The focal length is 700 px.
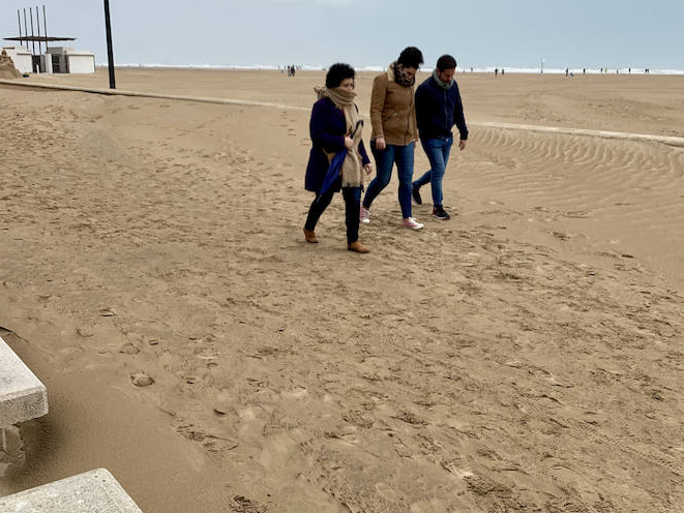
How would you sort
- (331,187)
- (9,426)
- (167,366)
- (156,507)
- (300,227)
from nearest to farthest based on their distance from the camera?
1. (156,507)
2. (9,426)
3. (167,366)
4. (331,187)
5. (300,227)

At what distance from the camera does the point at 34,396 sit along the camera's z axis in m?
2.90

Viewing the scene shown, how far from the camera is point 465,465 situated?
9.45ft

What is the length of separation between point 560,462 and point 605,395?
747 mm

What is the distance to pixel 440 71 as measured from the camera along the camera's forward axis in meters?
6.72

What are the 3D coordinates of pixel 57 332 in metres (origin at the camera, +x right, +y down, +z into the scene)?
(-1.66, 0.44, 4.24)

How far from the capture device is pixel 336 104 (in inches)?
223

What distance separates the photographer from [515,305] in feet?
15.8

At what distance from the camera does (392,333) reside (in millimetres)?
4318

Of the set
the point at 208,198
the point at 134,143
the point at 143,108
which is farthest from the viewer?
the point at 143,108

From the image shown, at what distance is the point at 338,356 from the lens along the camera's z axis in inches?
156

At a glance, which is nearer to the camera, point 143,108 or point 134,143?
point 134,143

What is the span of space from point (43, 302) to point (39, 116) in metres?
12.7

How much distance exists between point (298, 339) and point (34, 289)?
2.04m

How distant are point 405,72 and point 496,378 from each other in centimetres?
358

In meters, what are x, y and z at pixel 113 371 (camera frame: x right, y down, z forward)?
(-1.18, 0.60, 3.73)

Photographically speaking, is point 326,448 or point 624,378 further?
point 624,378

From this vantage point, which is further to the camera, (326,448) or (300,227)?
(300,227)

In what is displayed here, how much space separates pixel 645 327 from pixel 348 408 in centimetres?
223

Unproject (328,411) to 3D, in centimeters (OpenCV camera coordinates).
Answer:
(-6, 73, 334)

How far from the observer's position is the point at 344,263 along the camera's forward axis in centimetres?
584

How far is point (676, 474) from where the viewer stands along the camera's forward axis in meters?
2.81

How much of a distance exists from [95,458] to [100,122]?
530 inches
